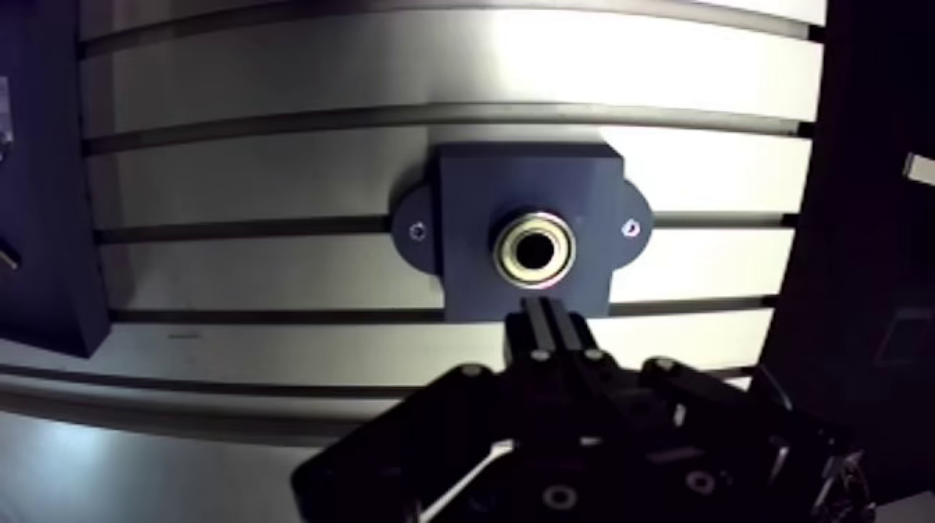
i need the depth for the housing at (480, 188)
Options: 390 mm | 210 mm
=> 210 mm
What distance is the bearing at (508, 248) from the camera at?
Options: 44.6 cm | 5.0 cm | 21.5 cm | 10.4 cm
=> 21.5 cm
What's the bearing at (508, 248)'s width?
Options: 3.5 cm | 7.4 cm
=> 3.5 cm
